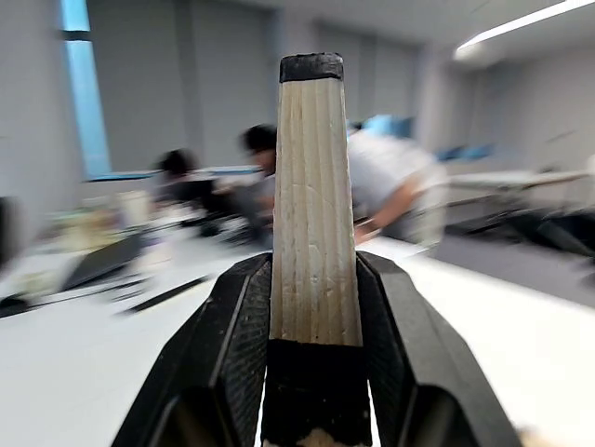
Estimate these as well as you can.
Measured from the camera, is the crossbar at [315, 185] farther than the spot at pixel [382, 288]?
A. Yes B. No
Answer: A
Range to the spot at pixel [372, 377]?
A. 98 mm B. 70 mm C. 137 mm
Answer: B
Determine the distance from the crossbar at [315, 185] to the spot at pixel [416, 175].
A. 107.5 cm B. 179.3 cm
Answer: A
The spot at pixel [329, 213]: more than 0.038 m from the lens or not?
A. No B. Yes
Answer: B
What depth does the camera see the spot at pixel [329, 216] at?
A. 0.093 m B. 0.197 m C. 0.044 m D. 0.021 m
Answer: A
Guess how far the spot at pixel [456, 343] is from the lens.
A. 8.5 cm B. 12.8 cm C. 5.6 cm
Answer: C
